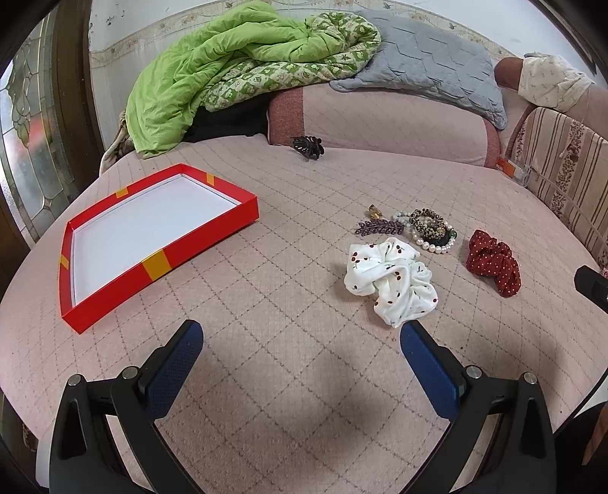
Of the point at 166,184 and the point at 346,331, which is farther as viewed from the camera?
the point at 166,184

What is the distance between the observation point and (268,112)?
0.58 metres

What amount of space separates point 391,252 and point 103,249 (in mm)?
356

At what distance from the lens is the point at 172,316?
18.0cm

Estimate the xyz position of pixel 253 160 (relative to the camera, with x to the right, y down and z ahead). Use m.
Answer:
(-0.106, -0.202, 0.470)

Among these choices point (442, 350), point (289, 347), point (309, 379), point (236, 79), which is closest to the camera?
point (442, 350)

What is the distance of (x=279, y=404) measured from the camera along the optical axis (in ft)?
0.43

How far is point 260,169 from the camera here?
433mm

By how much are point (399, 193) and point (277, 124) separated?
0.41 metres

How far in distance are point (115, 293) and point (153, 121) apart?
1.821 feet

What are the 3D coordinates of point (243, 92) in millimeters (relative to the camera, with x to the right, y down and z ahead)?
(-161, -445, 515)

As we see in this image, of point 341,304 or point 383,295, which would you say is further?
point 341,304

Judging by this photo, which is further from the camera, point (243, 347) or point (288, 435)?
point (243, 347)

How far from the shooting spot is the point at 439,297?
8.00 inches

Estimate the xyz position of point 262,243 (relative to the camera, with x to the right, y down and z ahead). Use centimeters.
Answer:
(-4.5, -1.2, 26.2)

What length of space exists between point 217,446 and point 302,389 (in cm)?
7.3

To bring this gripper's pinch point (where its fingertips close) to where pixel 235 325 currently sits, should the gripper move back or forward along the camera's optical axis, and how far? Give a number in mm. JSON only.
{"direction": "forward", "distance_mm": 49}

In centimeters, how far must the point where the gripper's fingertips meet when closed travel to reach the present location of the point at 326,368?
5.6

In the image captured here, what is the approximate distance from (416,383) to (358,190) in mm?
304

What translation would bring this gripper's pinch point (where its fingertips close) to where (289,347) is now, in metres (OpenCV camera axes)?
(-0.010, 0.036, 0.036)

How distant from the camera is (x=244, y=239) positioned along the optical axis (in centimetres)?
26.7

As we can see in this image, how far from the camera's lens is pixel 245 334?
0.569ft

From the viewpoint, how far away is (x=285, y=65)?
1.593 ft

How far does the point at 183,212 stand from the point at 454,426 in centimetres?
35.2

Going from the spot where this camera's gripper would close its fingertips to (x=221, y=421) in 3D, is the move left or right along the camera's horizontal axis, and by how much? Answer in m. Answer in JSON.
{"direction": "left", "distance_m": 0.054}

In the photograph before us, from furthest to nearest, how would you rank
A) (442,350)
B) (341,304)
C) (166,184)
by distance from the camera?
(166,184)
(341,304)
(442,350)

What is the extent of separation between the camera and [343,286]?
216 millimetres
